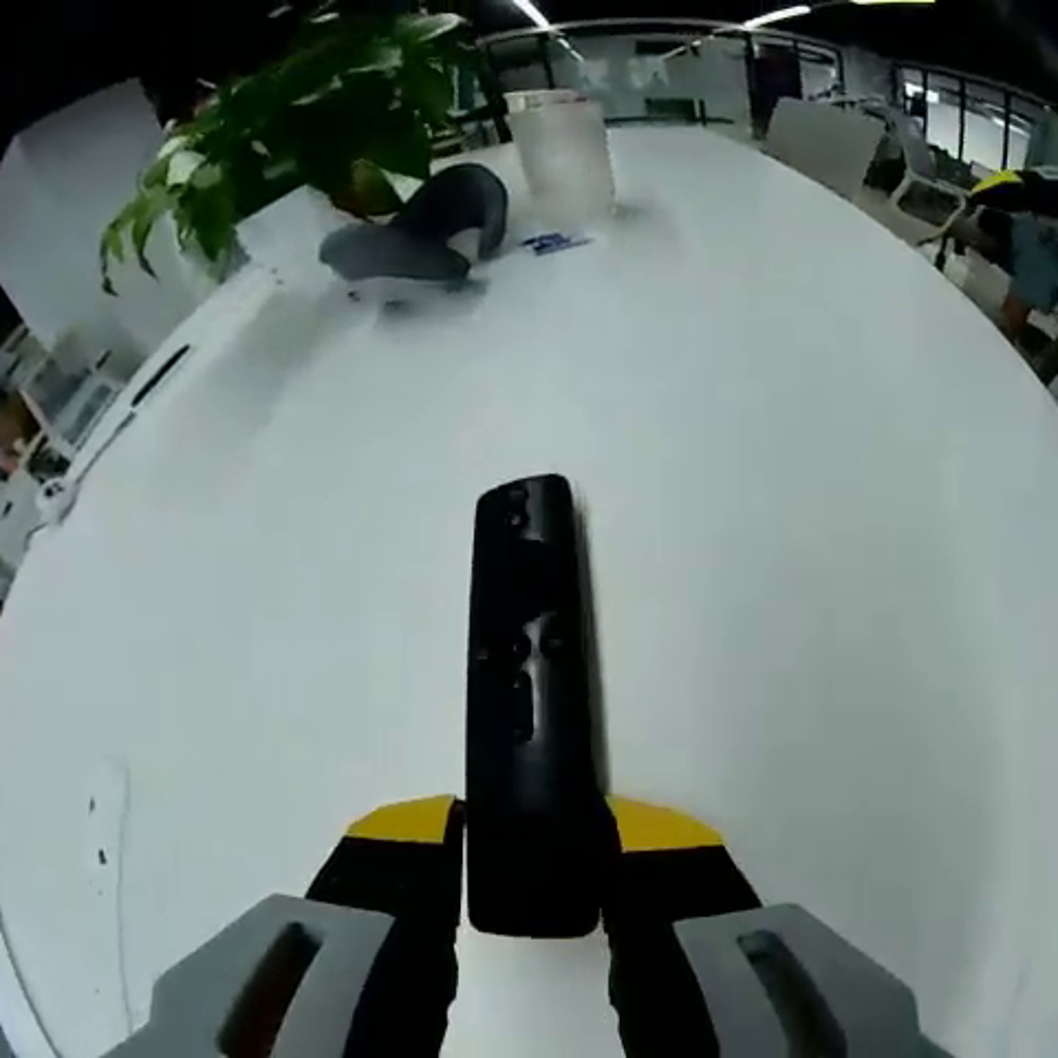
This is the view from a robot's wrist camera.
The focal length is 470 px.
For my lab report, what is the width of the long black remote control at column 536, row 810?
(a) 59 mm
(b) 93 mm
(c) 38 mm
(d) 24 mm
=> (c) 38 mm
